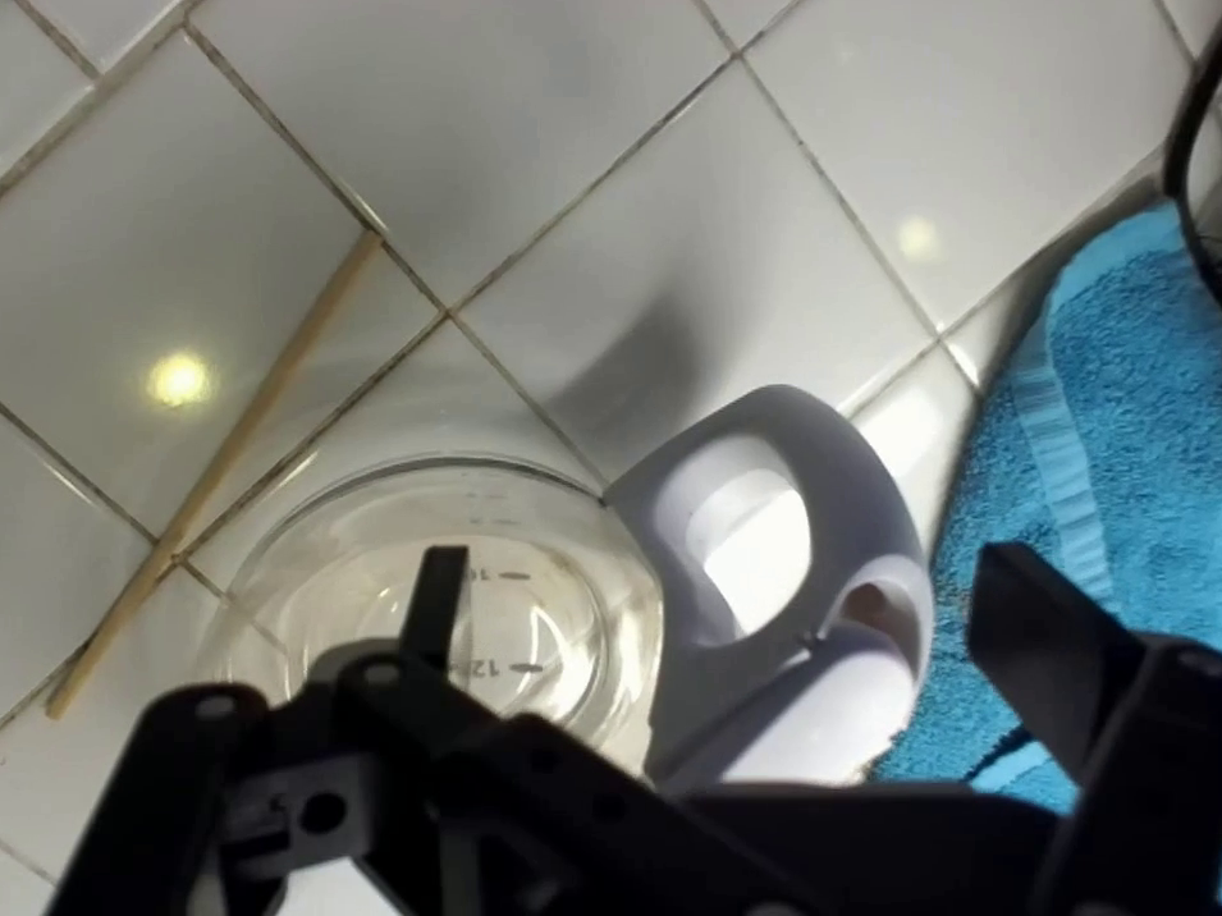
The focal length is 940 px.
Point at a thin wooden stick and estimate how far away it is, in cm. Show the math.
Pixel: (346, 274)
Endpoints: (52, 718), (376, 234)
Apparent span = sqrt((376 - 52)**2 + (718 - 234)**2) = 582 px
Real span ~ 18.0 cm
Distance from the camera = focal length * real span / apparent span = 940 * 18.0 / 582 = 29.1 cm
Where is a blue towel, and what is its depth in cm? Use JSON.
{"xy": [1102, 453], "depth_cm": 31.8}
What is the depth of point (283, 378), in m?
0.28
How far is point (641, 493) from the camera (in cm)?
26.0
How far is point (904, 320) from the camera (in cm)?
30.1
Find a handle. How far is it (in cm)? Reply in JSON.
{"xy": [778, 431], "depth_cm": 23.4}
